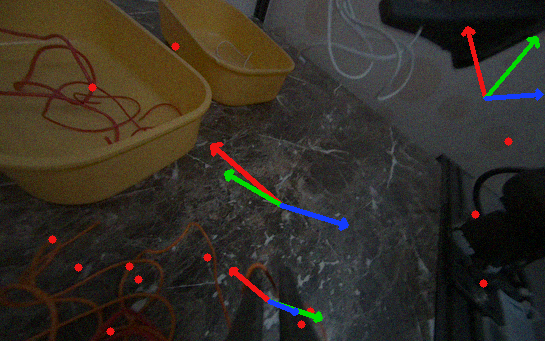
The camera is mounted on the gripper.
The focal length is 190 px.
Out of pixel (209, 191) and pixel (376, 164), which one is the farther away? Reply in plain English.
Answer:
pixel (376, 164)
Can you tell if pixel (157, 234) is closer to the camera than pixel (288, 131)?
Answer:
yes
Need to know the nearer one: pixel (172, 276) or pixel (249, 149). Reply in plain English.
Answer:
I'd say pixel (172, 276).
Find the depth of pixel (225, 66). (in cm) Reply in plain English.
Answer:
The camera is 23.8 centimeters from pixel (225, 66).
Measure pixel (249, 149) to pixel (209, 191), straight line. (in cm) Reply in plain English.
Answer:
Looks like 8.4 centimeters.
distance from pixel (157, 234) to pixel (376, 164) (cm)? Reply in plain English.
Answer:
It comes to 36.3 centimeters.
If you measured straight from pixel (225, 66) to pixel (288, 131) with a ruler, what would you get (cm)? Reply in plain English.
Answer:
About 13.3 centimeters, straight-line.
